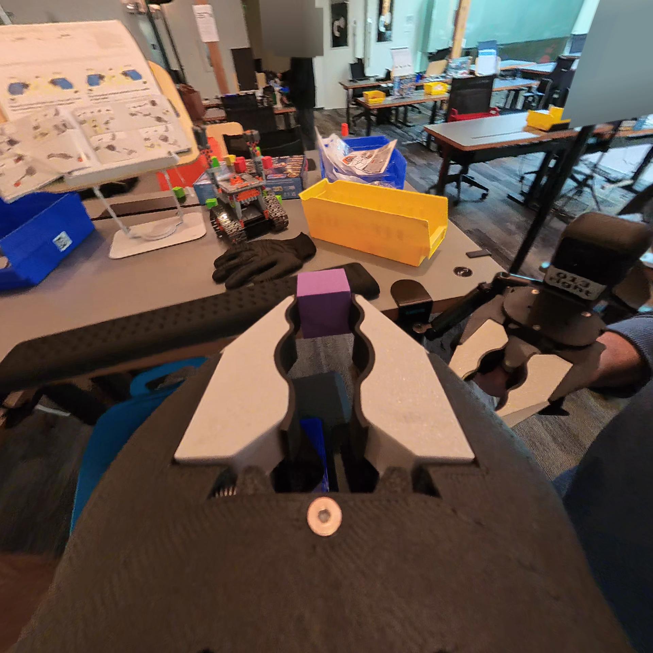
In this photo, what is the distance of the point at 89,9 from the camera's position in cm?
477.6

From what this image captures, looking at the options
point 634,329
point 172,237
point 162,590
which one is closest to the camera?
point 162,590

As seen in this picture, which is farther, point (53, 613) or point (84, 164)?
point (84, 164)

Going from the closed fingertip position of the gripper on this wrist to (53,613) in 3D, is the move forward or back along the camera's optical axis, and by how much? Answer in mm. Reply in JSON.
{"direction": "back", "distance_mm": 110}

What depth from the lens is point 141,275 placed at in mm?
591

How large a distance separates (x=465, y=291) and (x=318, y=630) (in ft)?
1.71

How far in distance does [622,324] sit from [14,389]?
0.80m

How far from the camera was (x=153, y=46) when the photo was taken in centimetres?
489.0

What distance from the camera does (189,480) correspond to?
0.06 m

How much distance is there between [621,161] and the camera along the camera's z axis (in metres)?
3.03

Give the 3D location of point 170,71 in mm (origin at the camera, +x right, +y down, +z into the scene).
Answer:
(-2487, -4079, 4378)

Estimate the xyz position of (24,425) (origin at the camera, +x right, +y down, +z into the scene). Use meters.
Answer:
(-1.688, 0.554, 1.531)

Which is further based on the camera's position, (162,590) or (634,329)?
(634,329)

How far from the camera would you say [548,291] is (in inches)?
9.96

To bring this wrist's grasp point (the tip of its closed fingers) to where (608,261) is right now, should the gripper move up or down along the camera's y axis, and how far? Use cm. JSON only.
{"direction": "up", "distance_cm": 2.9}

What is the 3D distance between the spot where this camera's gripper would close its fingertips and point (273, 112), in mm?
3272

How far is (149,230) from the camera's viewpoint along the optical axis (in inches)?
28.40

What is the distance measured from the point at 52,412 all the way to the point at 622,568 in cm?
218.5

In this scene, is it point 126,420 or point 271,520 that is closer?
point 271,520

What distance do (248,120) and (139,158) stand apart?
8.831ft

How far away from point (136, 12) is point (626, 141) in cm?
737.1

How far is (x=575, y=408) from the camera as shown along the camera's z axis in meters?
1.41

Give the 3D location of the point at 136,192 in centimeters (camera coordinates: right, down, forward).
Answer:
(-146.1, -103.4, 211.1)

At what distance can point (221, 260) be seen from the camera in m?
0.57

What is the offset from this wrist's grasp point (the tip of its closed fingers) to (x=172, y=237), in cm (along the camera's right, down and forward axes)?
(-39.0, -21.1, 54.5)

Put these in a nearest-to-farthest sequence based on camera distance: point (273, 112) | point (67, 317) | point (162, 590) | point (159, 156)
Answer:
point (162, 590), point (67, 317), point (159, 156), point (273, 112)
